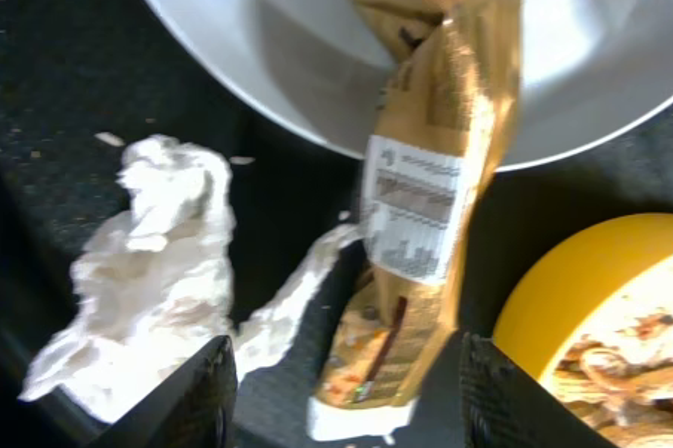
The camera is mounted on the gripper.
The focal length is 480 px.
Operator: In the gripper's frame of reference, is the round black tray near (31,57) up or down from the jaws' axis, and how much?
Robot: 0.047 m up
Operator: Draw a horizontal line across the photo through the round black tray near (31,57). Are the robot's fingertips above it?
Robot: No
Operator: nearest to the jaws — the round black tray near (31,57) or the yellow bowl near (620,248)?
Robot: Nearer: the yellow bowl
